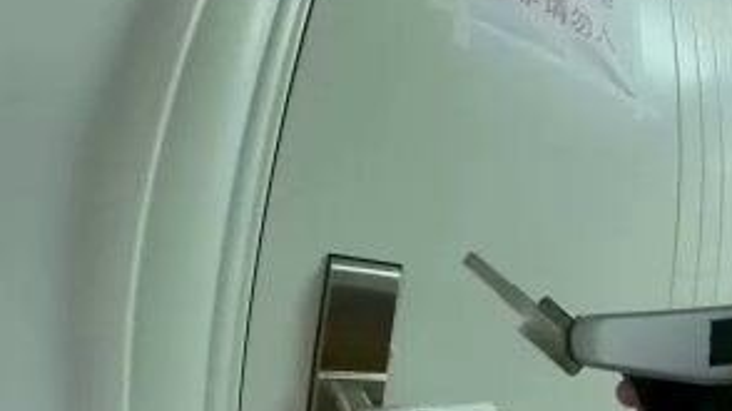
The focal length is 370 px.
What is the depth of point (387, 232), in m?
0.353
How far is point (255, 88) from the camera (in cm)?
29.9
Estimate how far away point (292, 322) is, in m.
0.322
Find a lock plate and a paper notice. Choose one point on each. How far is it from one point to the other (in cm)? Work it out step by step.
Lock plate: pixel (357, 340), depth ≈ 33.7 cm
Paper notice: pixel (549, 1), depth ≈ 42.8 cm
Difference in the image plane ≈ 47.0 cm
Depth difference = 42.8 - 33.7 = 9.1 cm
Total distance = √(difference in the image plane² + depth difference²) = √(47.0² + 9.1²) = 47.9 cm
